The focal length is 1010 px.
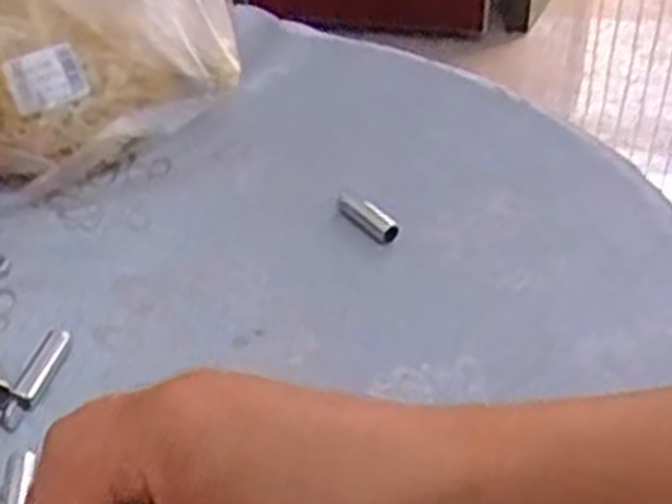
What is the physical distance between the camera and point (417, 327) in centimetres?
47.8

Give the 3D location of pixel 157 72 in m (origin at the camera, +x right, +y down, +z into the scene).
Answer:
(-0.100, -0.100, 0.563)

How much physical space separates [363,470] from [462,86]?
1.307ft

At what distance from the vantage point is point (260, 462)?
29.1cm

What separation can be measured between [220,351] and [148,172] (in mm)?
143

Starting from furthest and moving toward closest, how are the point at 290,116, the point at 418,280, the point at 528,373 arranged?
the point at 290,116
the point at 418,280
the point at 528,373

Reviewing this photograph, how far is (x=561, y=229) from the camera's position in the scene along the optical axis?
20.86 inches

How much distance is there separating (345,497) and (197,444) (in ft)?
0.149

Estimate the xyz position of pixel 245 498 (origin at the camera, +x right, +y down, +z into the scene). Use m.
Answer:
(-0.025, 0.069, 0.286)

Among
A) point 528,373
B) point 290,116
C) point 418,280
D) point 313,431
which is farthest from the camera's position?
point 290,116

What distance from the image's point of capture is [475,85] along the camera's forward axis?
0.645 meters

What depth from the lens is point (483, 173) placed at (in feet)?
1.843

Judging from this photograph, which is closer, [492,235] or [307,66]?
[492,235]

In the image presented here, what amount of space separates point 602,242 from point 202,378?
277 millimetres

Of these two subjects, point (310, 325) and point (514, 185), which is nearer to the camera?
point (310, 325)

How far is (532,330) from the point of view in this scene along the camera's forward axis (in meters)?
0.474

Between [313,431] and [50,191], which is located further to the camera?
[50,191]

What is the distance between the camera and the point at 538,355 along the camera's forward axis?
1.519 feet

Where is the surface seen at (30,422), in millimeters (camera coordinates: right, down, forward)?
(-129, 72, 435)

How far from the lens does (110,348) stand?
47.1 cm

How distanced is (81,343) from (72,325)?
15mm

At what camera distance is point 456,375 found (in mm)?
458

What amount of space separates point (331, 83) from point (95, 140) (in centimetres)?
17.3
